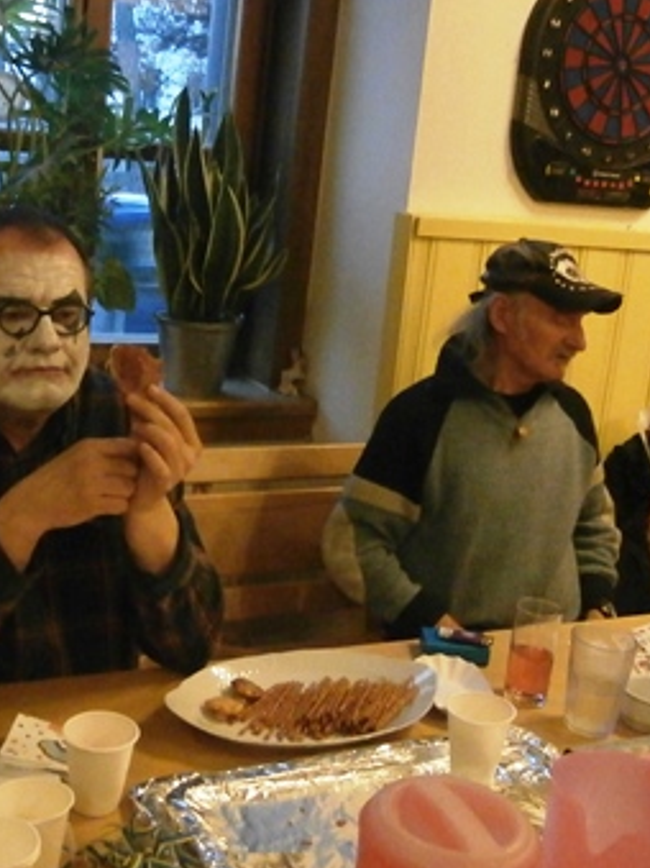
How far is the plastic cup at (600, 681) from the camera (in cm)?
134.6
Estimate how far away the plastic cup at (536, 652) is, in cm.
139.1
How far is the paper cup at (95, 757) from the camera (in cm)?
109.7
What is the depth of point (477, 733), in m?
1.18
